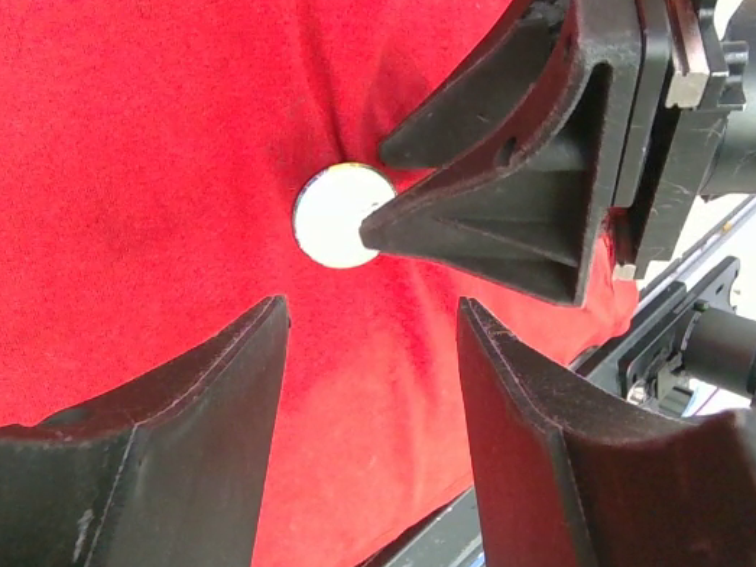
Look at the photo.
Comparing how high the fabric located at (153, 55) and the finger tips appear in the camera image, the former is higher.
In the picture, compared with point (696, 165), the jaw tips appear lower.
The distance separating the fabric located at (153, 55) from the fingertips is 4.0 inches.
